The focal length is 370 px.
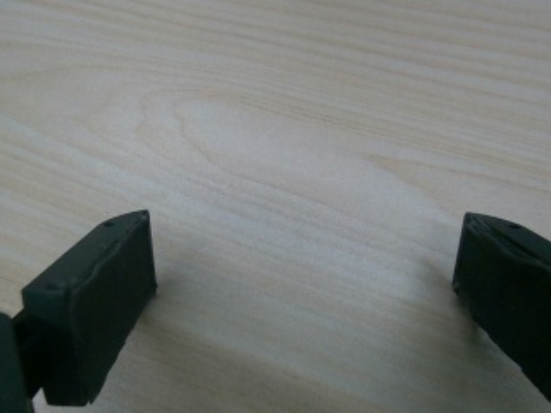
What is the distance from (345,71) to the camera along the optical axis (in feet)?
0.471

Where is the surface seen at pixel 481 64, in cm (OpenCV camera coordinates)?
(8.0, -5.5, 14.6)

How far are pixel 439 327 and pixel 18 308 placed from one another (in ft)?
0.367

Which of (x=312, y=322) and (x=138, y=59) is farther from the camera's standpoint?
(x=138, y=59)

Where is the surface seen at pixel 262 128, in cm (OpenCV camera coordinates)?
(-0.5, -2.7, 12.9)

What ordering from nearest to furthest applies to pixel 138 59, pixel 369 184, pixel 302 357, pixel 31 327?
pixel 31 327, pixel 302 357, pixel 369 184, pixel 138 59

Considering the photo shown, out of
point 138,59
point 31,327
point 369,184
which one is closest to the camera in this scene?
point 31,327

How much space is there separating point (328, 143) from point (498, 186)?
2.19 inches

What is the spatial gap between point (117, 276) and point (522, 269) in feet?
0.252

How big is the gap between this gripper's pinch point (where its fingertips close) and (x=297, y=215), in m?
0.006

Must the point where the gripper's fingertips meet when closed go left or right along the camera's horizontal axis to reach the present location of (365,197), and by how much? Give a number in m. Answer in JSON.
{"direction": "right", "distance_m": 0.021}

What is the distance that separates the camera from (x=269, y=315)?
0.098 meters

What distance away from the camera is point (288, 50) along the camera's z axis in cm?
14.9

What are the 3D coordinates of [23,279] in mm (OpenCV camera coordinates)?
(-70, 20, 102)

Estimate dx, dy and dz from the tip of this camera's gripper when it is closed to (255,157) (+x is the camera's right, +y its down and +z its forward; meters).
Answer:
(-0.014, -0.025, 0.011)

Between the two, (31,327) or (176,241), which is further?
(176,241)

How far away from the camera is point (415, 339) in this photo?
0.096 meters

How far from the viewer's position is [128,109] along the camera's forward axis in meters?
0.133

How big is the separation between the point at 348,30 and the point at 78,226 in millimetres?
128

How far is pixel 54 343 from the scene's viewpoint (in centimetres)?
5.9

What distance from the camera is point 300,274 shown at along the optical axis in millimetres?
104

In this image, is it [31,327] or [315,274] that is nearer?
[31,327]

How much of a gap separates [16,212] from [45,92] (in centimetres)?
5.1

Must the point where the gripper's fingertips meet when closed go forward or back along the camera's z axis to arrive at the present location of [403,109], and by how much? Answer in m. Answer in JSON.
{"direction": "forward", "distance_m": 0.022}

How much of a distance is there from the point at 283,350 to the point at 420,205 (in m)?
0.060

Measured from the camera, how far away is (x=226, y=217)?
11.2 cm

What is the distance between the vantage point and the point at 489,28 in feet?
0.516
